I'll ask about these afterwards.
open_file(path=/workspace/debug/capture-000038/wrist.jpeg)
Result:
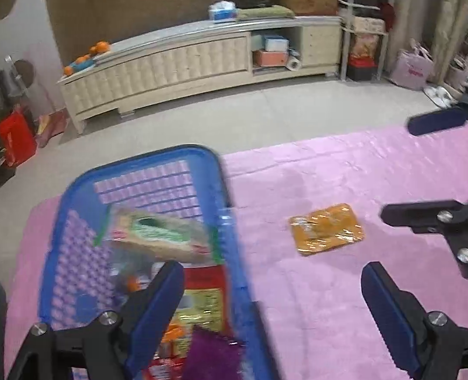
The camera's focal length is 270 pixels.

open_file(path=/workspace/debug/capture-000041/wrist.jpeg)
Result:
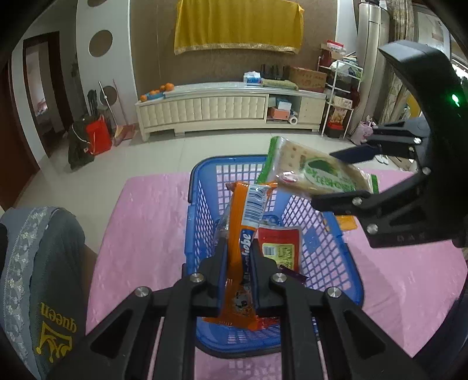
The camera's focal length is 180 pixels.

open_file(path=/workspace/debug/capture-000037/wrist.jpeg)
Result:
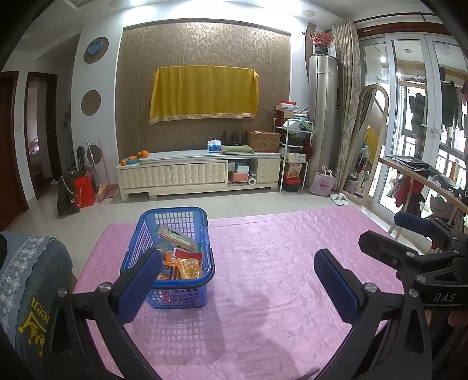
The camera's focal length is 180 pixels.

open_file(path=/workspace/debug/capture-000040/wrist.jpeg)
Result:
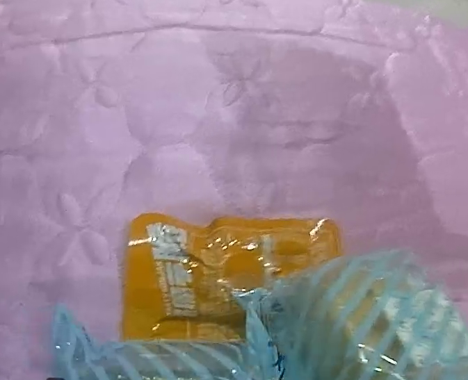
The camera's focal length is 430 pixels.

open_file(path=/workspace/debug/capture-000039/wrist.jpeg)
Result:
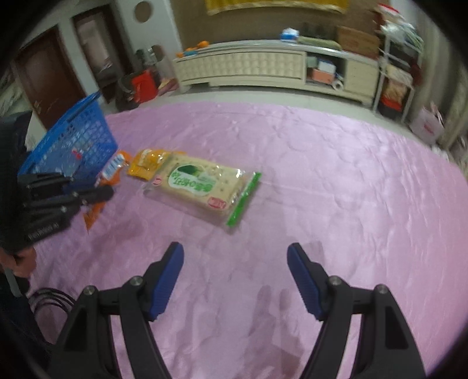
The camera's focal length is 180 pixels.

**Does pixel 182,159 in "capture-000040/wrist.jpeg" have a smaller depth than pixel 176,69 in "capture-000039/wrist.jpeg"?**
yes

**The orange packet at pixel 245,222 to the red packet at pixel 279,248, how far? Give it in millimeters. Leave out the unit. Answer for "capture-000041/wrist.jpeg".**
164

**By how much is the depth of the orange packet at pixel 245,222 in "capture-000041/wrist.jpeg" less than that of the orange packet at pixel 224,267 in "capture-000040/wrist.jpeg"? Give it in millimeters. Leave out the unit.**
52

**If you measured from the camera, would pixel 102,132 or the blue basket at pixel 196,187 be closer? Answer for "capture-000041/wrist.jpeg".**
blue basket at pixel 196,187

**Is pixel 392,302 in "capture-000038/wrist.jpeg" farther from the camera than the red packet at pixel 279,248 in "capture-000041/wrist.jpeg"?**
no

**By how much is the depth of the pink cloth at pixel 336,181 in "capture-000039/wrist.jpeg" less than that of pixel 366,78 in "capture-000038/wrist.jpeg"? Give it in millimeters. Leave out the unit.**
1292

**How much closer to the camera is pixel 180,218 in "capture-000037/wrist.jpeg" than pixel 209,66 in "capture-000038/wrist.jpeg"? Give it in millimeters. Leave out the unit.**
886

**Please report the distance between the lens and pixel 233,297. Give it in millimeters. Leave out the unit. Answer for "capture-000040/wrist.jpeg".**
159

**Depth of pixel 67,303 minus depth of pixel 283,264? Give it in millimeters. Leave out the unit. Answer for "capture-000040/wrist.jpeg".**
-24

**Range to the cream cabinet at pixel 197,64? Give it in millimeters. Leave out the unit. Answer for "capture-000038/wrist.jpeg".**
1327

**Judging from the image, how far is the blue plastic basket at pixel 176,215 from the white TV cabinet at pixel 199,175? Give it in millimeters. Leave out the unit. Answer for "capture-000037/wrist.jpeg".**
1233

